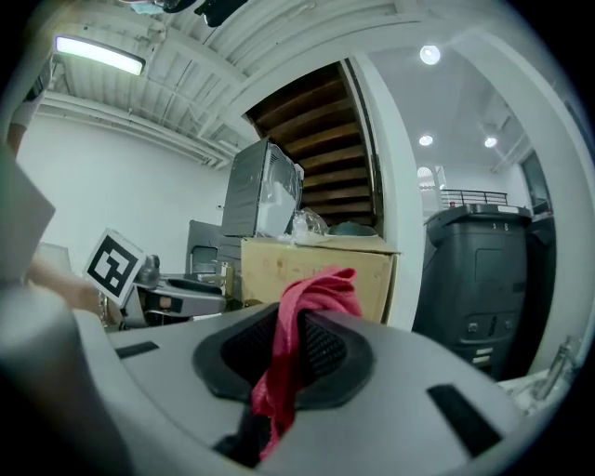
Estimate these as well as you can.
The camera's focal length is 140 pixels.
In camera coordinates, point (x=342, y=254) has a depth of 31 cm.
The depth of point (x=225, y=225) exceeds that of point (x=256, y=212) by 21 cm.
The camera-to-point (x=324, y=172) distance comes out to 184 cm.
